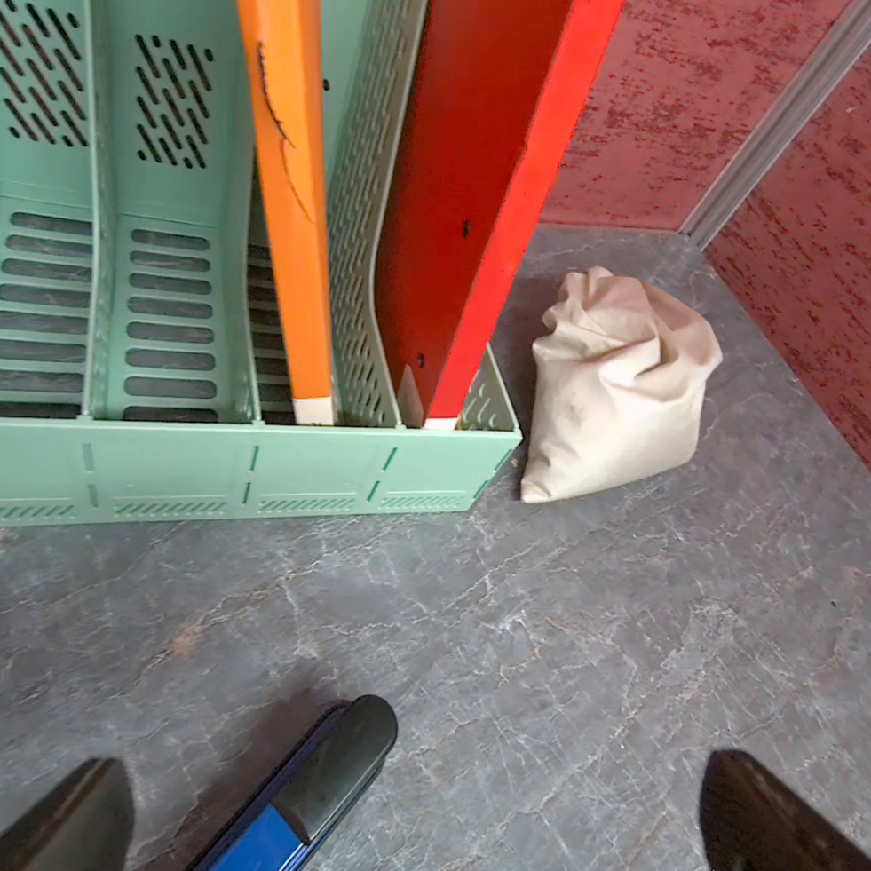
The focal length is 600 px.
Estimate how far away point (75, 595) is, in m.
0.322
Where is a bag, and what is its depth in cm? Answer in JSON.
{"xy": [615, 384], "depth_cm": 42.5}
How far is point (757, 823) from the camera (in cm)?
8.0
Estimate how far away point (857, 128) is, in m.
0.693
